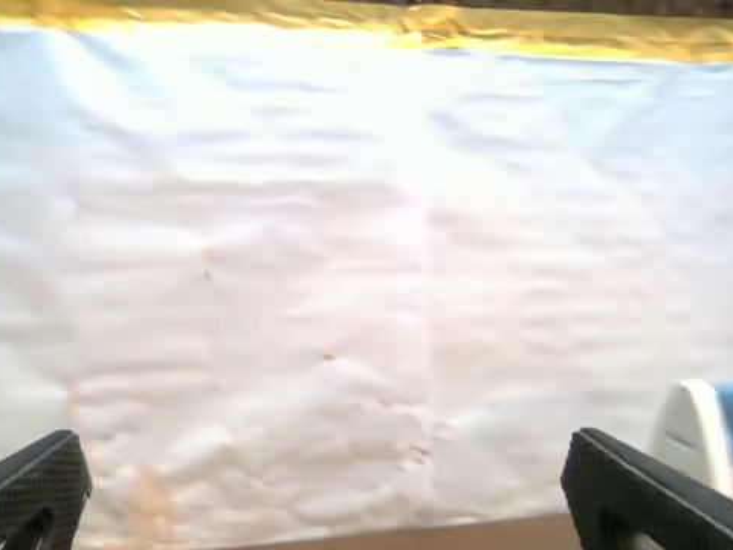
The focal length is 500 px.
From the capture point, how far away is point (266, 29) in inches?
25.61

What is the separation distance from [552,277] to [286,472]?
1.553 ft

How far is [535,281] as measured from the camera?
29.69 inches

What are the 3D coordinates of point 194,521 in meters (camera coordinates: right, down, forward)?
(-0.228, 0.328, 0.633)

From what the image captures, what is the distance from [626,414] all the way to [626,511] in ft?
2.685

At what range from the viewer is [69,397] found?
59.0 centimetres

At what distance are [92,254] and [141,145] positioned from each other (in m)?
0.152

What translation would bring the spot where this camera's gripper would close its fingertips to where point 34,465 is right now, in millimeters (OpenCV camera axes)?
(-46, -4, -18)

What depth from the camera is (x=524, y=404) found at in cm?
75.1

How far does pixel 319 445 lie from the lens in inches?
26.48

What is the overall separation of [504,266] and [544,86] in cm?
27.2

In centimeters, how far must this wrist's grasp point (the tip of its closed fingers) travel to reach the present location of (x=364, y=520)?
66.8

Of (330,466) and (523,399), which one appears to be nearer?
(330,466)

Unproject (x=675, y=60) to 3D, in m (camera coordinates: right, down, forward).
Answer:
(0.474, -0.332, 0.816)

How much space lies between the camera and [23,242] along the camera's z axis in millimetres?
573

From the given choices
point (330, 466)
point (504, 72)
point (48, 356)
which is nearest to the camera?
point (48, 356)

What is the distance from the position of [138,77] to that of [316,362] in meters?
0.441

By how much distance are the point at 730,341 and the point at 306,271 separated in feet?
2.248

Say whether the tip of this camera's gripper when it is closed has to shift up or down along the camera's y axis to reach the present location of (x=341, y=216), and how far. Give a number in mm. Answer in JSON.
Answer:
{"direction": "up", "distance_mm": 116}

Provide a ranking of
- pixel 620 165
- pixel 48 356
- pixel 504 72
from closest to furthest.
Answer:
pixel 48 356 → pixel 504 72 → pixel 620 165

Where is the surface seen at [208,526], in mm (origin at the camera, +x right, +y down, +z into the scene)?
(-211, 336, 638)

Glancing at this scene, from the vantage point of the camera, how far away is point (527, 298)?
2.464 feet

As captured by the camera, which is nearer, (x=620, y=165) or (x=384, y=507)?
(x=384, y=507)

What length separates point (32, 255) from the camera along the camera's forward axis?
1.891ft

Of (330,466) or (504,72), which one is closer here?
(330,466)

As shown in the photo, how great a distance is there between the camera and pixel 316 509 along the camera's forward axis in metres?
0.673

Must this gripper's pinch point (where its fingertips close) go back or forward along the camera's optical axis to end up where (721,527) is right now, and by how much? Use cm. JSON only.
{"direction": "back", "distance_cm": 3.1}
